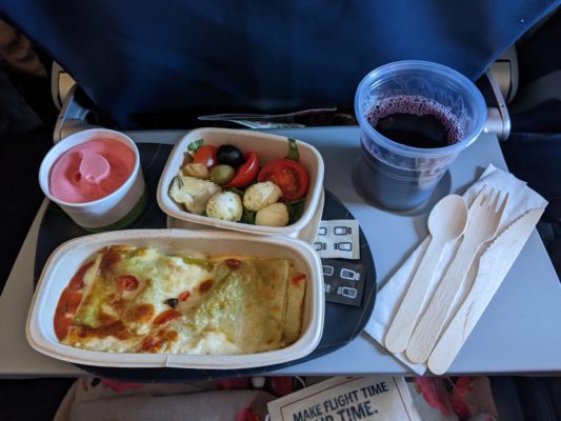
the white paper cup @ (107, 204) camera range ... 45.7 cm
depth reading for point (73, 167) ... 47.3 cm
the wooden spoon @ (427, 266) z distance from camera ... 47.2 cm
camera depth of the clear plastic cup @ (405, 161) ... 45.2 cm
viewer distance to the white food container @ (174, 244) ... 45.7 cm
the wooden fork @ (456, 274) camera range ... 46.9 cm
